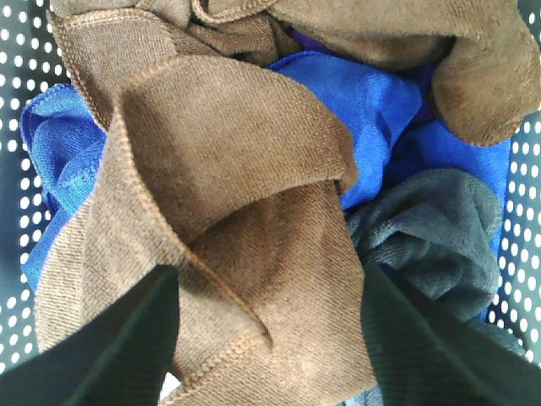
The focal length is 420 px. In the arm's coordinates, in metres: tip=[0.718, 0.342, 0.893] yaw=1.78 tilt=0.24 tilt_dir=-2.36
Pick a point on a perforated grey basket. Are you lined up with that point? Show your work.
Perforated grey basket: at (21, 68)
Spot straight below the gripper: (279, 254)
Offset right in the picture: about -0.130 m
Offset up in the picture: about 0.070 m
Picture right, in the arm's axes = (cos(yaw), sin(yaw)) = (cos(1.78), sin(1.78)) = (-0.208, 0.978)
Picture up, in the arm's axes = (-sin(yaw), cos(yaw)) = (-0.978, -0.208)
Move = offset right * picture right + offset up * picture up = -0.130 * (-0.208, 0.978) + 0.070 * (-0.978, -0.208) = (-0.041, -0.142) m
New position = tip + move = (0.718, 0.342) + (-0.041, -0.142) = (0.677, 0.200) m
Distance to move = sqrt((-0.041)^2 + (-0.142)^2) = 0.148 m
Lined up (within 0.02 m)? 0.148 >= 0.02, so no
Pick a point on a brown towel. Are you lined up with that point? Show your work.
Brown towel: at (229, 212)
Spot straight below the gripper: (279, 254)
Offset right in the picture: about -0.017 m
Offset up in the picture: about 0.017 m
Picture right, in the arm's axes = (cos(yaw), sin(yaw)) = (cos(1.78), sin(1.78)) = (-0.208, 0.978)
Picture up, in the arm's axes = (-sin(yaw), cos(yaw)) = (-0.978, -0.208)
Move = offset right * picture right + offset up * picture up = -0.017 * (-0.208, 0.978) + 0.017 * (-0.978, -0.208) = (-0.013, -0.020) m
New position = tip + move = (0.718, 0.342) + (-0.013, -0.020) = (0.705, 0.322) m
Distance to move = sqrt((-0.013)^2 + (-0.020)^2) = 0.024 m
Lined up (within 0.02 m)? 0.024 >= 0.02, so no
